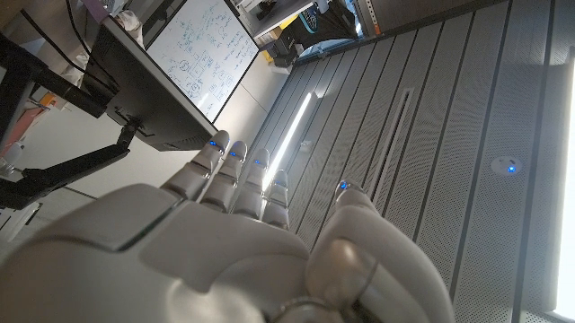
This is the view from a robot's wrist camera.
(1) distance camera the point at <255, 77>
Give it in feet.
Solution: 7.8 feet
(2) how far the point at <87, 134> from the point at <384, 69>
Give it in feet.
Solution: 8.4 feet
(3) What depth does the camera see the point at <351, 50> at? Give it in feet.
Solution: 7.3 feet
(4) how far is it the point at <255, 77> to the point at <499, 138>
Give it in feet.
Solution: 7.1 feet
